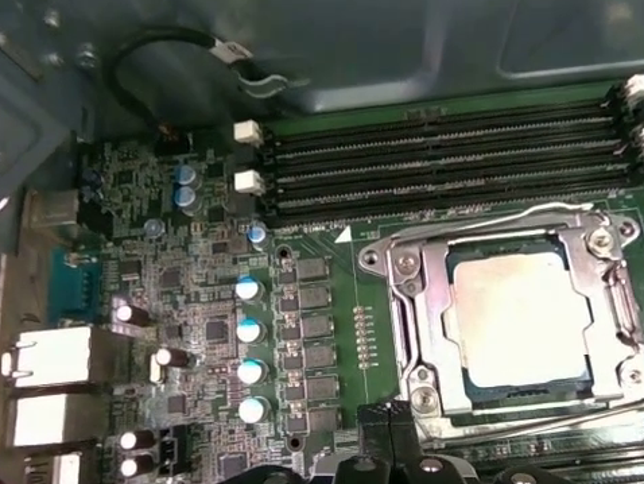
Between the motherboard at pixel [197, 297] and the spot at [519, 379], the one lying at greater depth is the motherboard at pixel [197, 297].
The spot at [80, 397] is at a depth of 0.175 m.
From the camera's viewpoint, the farther of the spot at [328, 95] and the spot at [585, 242] is the spot at [328, 95].
The Euclidean distance from the motherboard at pixel [197, 297] to the spot at [592, 201] measures 0.151 m.
